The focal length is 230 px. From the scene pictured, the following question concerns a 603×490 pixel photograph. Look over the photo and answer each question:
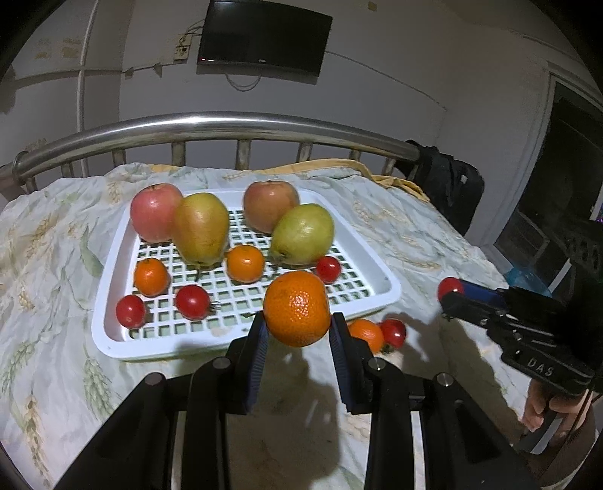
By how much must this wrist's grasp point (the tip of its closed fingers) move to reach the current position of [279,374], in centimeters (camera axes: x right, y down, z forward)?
(-1.6, 6.2, 4.9)

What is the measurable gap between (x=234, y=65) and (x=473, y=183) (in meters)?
1.42

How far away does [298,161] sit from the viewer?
1.691 ft

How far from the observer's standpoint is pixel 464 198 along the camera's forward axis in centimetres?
73.4

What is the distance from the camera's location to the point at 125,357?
0.414 ft

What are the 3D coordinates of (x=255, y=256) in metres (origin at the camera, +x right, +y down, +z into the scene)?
(-0.042, -0.004, 0.231)

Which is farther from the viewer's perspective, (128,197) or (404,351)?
(128,197)

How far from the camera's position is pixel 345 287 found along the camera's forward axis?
26.7 centimetres

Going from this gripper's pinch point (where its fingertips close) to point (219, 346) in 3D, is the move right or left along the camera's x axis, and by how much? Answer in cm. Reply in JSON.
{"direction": "left", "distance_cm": 5.8}

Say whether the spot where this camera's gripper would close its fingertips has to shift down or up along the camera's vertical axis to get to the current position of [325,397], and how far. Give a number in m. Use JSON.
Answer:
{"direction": "down", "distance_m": 0.081}

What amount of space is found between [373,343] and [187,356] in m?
0.17

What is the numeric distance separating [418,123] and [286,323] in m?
2.29

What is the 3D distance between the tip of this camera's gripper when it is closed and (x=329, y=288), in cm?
13.6

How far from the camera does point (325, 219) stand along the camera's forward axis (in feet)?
0.84

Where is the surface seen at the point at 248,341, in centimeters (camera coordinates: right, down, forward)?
(-2.1, 3.5, 9.5)

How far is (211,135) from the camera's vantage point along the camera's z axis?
389 millimetres

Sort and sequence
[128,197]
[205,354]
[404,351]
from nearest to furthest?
[205,354] → [404,351] → [128,197]

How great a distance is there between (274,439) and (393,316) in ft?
0.62

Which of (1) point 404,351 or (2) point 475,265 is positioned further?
(2) point 475,265

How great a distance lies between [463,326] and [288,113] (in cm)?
154.3

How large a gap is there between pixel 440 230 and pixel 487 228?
5.715ft

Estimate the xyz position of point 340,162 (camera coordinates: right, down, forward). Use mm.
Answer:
(103, -235, 522)

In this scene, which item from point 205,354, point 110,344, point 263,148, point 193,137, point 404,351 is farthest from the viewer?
point 263,148

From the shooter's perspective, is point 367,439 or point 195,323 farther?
point 195,323

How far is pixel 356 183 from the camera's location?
50.8cm

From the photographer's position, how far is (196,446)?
4.0 cm

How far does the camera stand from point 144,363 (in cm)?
15.1
